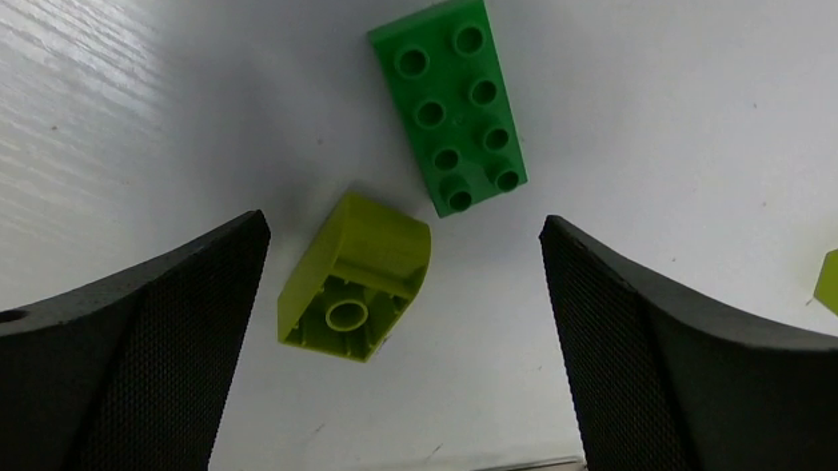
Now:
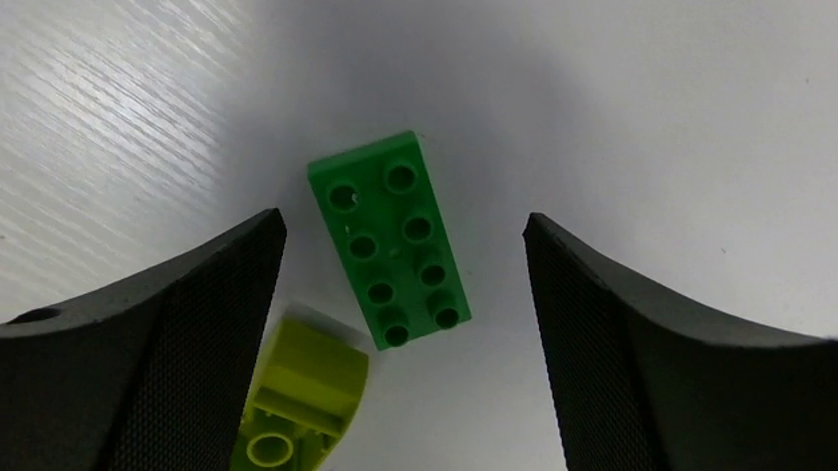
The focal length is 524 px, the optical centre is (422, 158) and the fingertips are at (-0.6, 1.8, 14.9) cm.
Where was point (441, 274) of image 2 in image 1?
[504, 137]
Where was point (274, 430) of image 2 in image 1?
[349, 297]
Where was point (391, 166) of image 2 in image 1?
[460, 27]
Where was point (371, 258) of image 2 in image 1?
[439, 124]
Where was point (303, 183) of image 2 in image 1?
[365, 51]
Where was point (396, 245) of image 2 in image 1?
[463, 111]
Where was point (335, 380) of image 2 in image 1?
[402, 248]
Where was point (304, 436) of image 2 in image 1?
[376, 302]
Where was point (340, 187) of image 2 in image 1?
[410, 51]
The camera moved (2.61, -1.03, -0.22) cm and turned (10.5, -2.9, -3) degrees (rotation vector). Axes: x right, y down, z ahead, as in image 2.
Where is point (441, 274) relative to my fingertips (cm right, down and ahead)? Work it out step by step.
Same point in image 1: (504, 137)
Lens distortion: small
Corrected for the turn = (504, 137) rotated by (-10.5, 2.9, 3) degrees = (531, 239)
Shift in x = 531 - 441 = 90 px
Pixels from centre = 531 - 422 = 109 px
Depth = (focal length * move right - pixels from centre * move ahead) / shift = (524 * 2.61 - 109 * (-0.22)) / 90 = (1367.64 - (-23.98)) / 90 = 1391.62 / 90 = 15.5 cm
Right of the camera = (x - centre x) * depth / focal length = (441 - 422) * 15.5 / 524 = 0.6 cm
Down from the camera = (y - centre y) * depth / focal length = (274 - 158) * 15.5 / 524 = 3.4 cm
From the fingertips = (right, down, depth) - fingertips = (0.6, 3.4, 15.5) - (-0.6, 1.8, 14.9) = (1.2, 1.6, 0.6) cm
Would closing now pinch that exact spot? maybe
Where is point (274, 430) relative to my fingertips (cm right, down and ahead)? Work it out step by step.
Same point in image 1: (349, 297)
Lens distortion: small
Corrected for the turn = (349, 297) rotated by (-10.5, 2.9, 3) degrees = (362, 401)
Shift in x = 362 - 274 = 88 px
Pixels from centre = 362 - 422 = -60 px
Depth = (focal length * move right - pixels from centre * move ahead) / shift = (524 * 2.61 - (-60) * (-0.22)) / 88 = (1367.64 - 13.2) / 88 = 1354.44 / 88 = 15.4 cm
Right of the camera = (x - centre x) * depth / focal length = (274 - 422) * 15.4 / 524 = -4.3 cm
Down from the camera = (y - centre y) * depth / focal length = (430 - 158) * 15.4 / 524 = 8.0 cm
From the fingertips = (right, down, depth) - fingertips = (-4.3, 8.0, 15.4) - (-0.6, 1.8, 14.9) = (-3.7, 6.2, 0.5) cm
Would closing now pinch that exact spot? no
